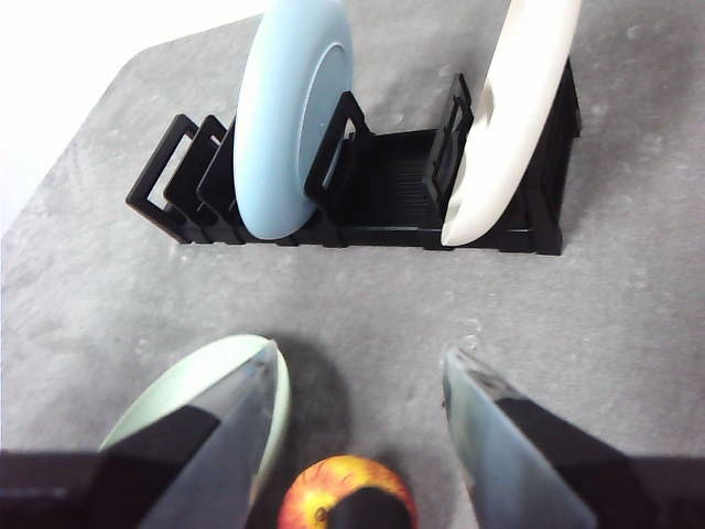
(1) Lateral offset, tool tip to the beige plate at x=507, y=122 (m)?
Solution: 0.068 m to the right.
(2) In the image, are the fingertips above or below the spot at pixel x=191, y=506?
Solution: Above.
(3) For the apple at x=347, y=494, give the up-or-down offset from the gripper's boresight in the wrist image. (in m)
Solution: 0.134 m down.
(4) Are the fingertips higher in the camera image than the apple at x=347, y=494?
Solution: Yes.
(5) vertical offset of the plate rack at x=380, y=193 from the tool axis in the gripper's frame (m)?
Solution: 0.031 m down.
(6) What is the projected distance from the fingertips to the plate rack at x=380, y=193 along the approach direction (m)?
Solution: 0.323 m.
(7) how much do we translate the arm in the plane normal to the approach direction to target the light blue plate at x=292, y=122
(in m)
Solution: 0.044 m to the left, 0.041 m up.
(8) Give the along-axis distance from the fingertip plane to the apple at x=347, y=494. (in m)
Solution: 0.083 m.
